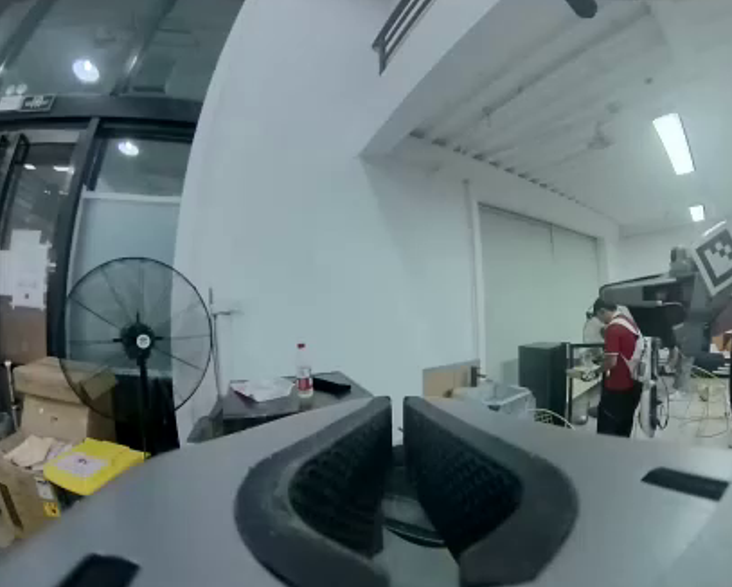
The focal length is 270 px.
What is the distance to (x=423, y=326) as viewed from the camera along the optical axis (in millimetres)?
2095

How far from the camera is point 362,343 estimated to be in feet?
6.170

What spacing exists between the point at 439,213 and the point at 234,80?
193.5 centimetres

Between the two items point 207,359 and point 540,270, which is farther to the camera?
point 540,270

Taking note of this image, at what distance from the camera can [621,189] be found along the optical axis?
8.120ft

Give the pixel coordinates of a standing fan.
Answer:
(139, 343)

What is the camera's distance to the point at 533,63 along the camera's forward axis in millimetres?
1097

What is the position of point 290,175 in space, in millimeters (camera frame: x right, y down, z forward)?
(-523, -783, 1713)

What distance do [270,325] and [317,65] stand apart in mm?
2044

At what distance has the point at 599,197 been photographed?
9.196 ft

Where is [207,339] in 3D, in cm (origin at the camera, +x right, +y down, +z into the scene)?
(-91.7, 27.6, 149.1)

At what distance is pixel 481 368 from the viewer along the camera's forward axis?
225.1cm

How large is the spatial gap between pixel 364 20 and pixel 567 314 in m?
4.449

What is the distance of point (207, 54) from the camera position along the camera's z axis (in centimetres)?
176.9

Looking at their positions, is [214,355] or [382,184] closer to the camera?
[214,355]

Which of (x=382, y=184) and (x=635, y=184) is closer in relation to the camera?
(x=382, y=184)

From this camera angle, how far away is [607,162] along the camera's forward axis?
197.0 cm

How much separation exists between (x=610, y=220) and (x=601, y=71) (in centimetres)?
423.0
